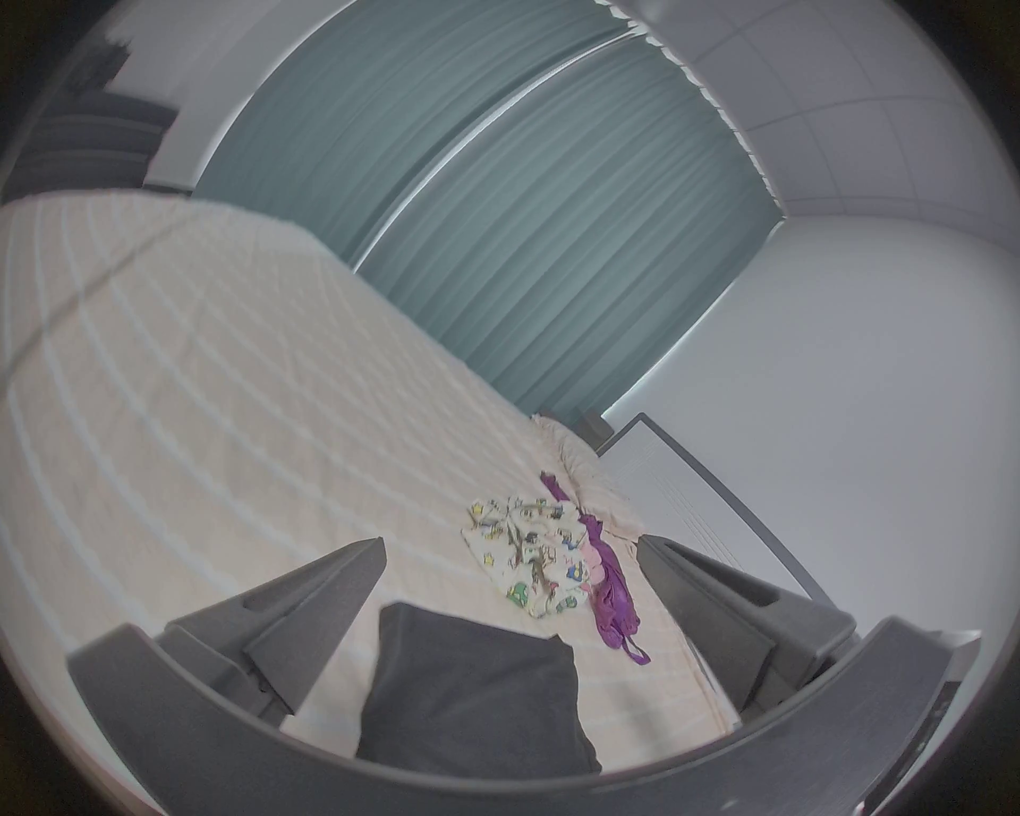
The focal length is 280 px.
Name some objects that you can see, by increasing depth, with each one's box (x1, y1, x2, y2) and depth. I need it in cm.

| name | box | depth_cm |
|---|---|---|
| white patterned cloth | [462, 497, 592, 618] | 46.8 |
| purple garment | [540, 472, 651, 665] | 49.4 |
| beige pillow | [532, 415, 648, 542] | 95.2 |

